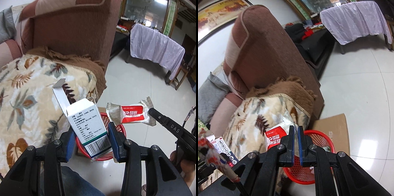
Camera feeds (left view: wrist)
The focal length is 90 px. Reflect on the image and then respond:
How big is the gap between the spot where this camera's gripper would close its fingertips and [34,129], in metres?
0.218

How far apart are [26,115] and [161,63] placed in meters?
1.764

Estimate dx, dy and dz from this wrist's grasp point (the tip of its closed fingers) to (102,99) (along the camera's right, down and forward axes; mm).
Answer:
(50, -29, 775)

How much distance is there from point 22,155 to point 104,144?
9.3 centimetres

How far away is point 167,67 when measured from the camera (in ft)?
3.955

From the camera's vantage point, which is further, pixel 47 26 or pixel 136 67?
pixel 136 67

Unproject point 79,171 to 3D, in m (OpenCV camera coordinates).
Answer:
(-0.115, 0.484, 0.461)

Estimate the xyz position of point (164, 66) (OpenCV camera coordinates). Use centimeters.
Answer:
(114.8, -54.4, 122.1)

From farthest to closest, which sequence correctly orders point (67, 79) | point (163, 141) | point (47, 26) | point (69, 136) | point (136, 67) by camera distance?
point (136, 67) → point (163, 141) → point (47, 26) → point (67, 79) → point (69, 136)

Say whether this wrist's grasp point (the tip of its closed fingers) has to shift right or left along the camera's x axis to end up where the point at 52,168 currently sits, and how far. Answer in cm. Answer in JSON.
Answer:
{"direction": "left", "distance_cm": 2.1}

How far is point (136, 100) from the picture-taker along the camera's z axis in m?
0.972

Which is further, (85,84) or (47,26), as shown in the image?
(47,26)

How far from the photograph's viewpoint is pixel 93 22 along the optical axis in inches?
14.59

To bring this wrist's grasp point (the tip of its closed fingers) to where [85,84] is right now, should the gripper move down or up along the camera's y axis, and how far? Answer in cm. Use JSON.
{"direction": "up", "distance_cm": 9.8}

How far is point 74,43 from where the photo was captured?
0.483 m

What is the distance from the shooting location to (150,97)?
1046mm

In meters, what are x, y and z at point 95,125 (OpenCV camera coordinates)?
(-0.003, 0.031, 0.102)

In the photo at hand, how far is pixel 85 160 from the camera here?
0.520 meters

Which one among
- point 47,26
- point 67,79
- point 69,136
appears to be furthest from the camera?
point 47,26

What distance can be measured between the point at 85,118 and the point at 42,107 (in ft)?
0.804

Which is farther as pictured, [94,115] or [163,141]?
[163,141]

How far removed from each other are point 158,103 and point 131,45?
98.5cm

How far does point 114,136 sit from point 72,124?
4.7 centimetres

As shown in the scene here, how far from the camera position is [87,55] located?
48.9 cm

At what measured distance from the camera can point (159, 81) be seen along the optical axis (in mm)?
1357

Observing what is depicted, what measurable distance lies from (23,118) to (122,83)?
1.094 meters

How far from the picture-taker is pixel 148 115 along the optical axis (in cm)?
19.8
